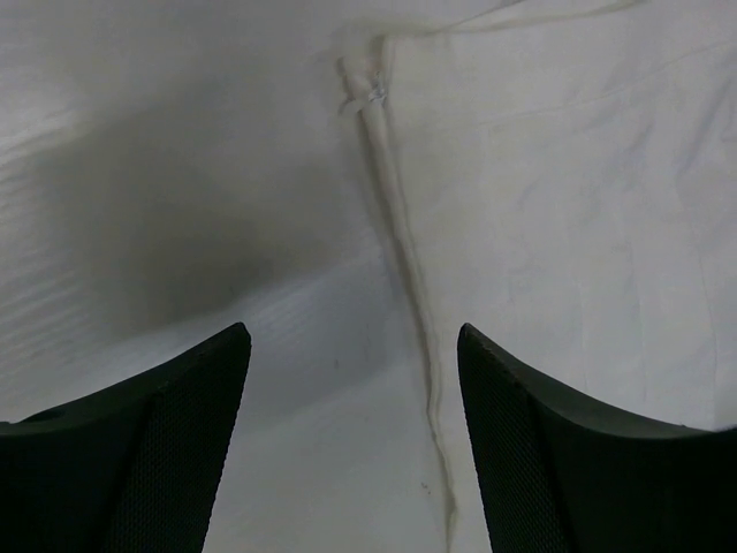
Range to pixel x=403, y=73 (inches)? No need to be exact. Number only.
6
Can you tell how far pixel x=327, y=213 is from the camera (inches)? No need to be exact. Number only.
6
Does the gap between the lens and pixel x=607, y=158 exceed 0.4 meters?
Nope.
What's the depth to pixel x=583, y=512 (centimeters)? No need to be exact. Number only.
6
